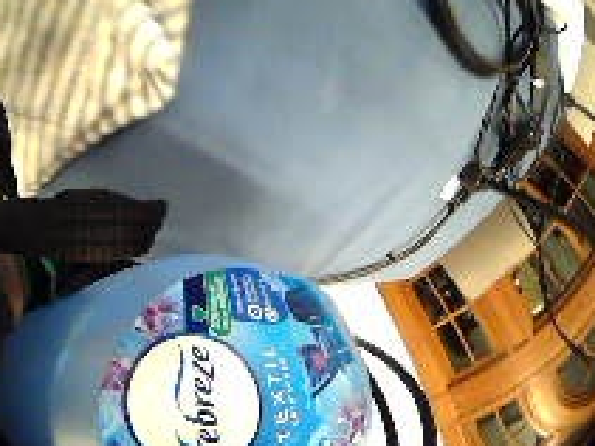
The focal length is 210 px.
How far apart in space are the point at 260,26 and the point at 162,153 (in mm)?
98

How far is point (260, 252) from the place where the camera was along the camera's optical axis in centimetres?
21.0

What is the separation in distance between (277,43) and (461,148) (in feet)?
0.616

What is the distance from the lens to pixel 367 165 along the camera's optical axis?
16.0 centimetres

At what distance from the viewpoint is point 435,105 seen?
0.132 meters

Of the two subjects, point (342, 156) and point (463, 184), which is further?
point (463, 184)

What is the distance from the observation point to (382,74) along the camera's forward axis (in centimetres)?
11.1

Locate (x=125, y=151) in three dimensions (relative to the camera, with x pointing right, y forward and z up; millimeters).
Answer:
(-112, 108, 47)

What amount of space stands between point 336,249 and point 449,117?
0.559ft

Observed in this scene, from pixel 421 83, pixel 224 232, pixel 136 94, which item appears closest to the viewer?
pixel 136 94

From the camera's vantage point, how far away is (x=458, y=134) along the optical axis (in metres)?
0.156

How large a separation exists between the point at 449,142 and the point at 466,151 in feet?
0.116

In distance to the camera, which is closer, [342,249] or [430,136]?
[430,136]

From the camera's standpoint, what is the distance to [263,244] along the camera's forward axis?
0.664 feet

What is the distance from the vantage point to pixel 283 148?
13.7 centimetres

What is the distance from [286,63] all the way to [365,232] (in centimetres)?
17.8

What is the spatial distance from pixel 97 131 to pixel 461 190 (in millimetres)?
344

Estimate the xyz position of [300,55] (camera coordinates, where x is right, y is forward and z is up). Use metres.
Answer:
(0.003, 0.096, 0.091)

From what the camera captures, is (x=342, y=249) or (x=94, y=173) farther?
(x=342, y=249)

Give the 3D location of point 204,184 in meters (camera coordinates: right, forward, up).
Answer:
(-0.067, 0.143, 0.027)

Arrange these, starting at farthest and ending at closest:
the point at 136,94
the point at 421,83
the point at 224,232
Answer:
the point at 224,232
the point at 421,83
the point at 136,94

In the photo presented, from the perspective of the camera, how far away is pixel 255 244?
0.656 feet

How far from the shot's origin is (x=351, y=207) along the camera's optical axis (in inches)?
7.51
